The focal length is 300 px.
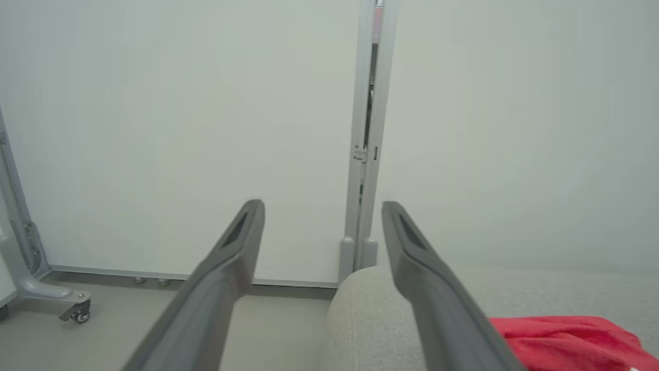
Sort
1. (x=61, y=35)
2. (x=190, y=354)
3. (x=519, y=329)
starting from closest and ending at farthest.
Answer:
(x=190, y=354) → (x=519, y=329) → (x=61, y=35)

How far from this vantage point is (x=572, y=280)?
47.6 cm

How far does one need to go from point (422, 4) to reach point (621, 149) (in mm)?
620

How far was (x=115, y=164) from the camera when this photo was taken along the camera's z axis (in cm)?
75.6

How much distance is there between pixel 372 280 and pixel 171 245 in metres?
0.63

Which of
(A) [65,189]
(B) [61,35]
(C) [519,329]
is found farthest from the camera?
(A) [65,189]

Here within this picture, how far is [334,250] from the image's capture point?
84.5 centimetres

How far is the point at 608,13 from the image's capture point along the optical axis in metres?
0.66

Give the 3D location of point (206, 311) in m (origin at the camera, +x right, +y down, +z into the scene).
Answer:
(-0.030, 0.030, 0.069)

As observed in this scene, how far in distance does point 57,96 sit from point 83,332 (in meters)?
0.63

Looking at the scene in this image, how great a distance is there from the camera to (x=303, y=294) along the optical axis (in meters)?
0.92

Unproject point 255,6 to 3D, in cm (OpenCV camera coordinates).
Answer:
(-16.6, -40.2, 64.7)

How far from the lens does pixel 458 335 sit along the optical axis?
6.3 centimetres

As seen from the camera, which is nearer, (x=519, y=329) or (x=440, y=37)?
(x=519, y=329)

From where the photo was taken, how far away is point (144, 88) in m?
0.69

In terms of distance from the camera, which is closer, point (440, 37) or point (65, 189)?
point (440, 37)

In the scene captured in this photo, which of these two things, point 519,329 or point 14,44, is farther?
point 14,44

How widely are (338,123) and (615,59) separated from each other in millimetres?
660

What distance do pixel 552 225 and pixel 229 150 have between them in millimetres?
884

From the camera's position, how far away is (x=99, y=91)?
0.69m

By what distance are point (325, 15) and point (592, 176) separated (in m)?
0.78

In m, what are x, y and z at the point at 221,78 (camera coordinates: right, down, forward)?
(-0.261, -0.258, 0.694)

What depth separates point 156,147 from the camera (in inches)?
29.28
